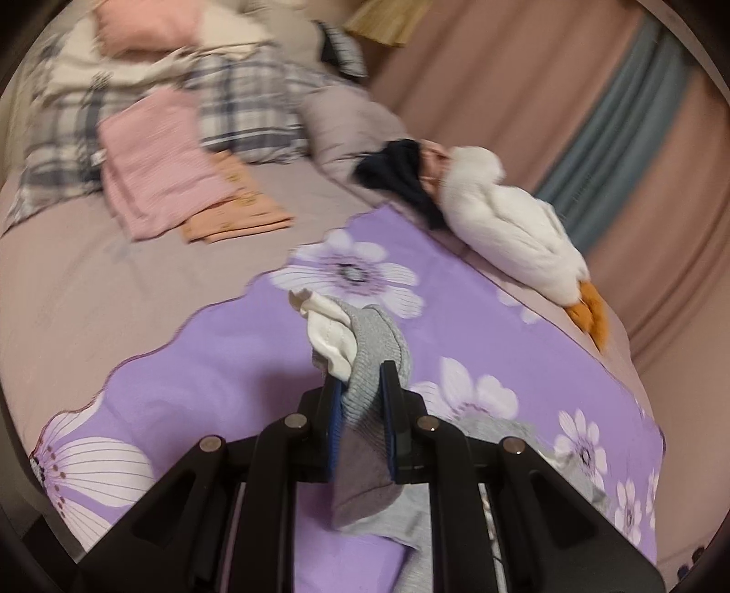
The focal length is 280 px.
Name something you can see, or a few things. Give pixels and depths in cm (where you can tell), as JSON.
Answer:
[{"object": "sheet", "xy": [219, 365], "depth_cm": 23.1}, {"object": "beige bedspread", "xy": [91, 283]}, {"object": "white inner cuff", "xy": [331, 335], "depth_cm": 11.4}]

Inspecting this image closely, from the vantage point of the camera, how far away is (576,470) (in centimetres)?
31.6

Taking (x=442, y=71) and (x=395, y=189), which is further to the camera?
(x=442, y=71)

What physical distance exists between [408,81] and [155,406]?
156.0cm

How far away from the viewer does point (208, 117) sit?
0.378 metres

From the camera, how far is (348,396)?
0.341 ft

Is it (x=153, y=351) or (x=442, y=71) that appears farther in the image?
(x=442, y=71)

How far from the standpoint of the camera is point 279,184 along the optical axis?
0.541 metres

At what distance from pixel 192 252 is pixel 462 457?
0.365m

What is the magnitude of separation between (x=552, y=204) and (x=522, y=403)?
1.088 metres

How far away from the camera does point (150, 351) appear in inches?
7.83

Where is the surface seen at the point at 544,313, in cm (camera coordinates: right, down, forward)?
(42.9, 3.7, 57.3)

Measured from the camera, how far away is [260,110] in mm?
475

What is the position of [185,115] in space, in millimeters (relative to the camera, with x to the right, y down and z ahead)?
(-300, -304, 318)

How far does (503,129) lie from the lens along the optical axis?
1028 millimetres

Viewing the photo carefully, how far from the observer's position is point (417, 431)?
0.074m

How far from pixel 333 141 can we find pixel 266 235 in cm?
40.1

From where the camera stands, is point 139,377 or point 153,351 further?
point 153,351
